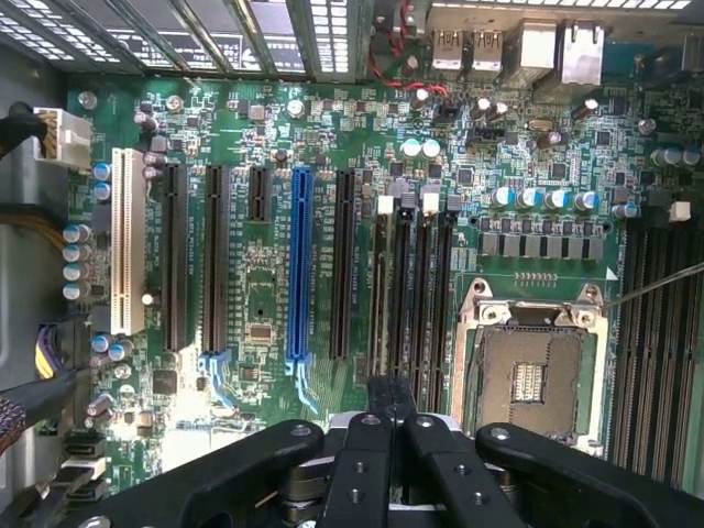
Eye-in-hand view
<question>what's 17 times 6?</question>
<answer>It's 102.</answer>
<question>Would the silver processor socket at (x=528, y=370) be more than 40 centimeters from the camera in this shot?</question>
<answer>No</answer>
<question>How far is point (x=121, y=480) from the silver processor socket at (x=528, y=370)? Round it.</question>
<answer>~21 centimeters</answer>
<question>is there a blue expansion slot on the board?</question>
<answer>Yes, there's one.</answer>
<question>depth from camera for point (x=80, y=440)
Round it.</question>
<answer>~21 centimeters</answer>
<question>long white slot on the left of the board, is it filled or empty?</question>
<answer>The white slot is empty.</answer>
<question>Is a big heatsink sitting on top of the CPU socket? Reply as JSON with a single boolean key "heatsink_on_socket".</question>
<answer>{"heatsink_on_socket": false}</answer>
